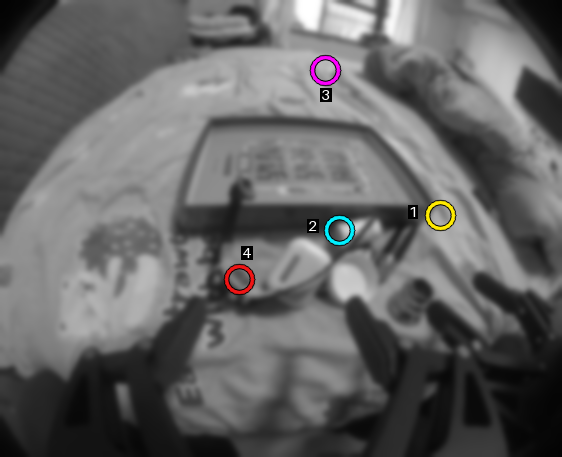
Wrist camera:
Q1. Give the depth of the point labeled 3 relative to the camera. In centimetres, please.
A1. 67.1 cm.

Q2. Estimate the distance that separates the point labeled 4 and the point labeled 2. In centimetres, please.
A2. 10.8 cm.

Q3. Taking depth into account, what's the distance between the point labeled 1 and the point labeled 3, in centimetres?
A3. 76.4 cm.

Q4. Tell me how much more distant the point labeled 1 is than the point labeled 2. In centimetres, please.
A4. 7.3 cm.

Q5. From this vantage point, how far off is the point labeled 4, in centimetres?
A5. 17.7 cm.

